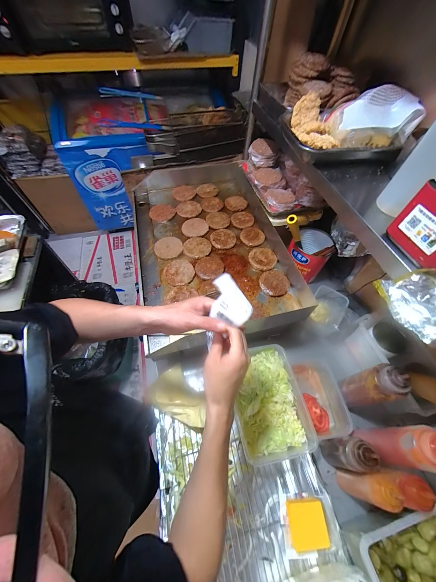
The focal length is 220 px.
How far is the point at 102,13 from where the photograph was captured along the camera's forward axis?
1015mm

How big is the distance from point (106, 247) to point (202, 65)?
4.493ft

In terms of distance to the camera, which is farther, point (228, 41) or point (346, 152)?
point (228, 41)

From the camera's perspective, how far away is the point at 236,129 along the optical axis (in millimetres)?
966

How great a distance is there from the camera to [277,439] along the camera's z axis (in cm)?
55.1

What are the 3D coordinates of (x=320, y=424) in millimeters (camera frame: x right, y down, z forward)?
(285, 372, 606)

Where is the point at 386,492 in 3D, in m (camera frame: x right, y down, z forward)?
(0.335, 0.399, 0.429)

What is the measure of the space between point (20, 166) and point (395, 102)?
1.885 metres

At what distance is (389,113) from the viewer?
48.2 centimetres

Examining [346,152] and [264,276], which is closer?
[346,152]

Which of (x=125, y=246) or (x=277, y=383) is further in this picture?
(x=125, y=246)

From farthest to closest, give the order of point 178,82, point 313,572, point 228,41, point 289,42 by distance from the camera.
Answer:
point 178,82 → point 228,41 → point 289,42 → point 313,572

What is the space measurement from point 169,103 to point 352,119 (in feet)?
4.752

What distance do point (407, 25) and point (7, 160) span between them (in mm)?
1937

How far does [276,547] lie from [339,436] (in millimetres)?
278

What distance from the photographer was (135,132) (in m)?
1.238

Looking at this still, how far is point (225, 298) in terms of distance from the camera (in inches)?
13.58

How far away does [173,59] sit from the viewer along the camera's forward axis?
114.5cm

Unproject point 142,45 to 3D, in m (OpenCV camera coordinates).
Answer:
(-0.380, -1.240, 1.095)

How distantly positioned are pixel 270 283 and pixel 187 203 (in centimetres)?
48.5

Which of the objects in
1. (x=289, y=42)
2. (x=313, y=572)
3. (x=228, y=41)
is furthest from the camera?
(x=228, y=41)

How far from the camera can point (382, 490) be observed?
0.436 m

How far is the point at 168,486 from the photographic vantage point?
1.717 ft
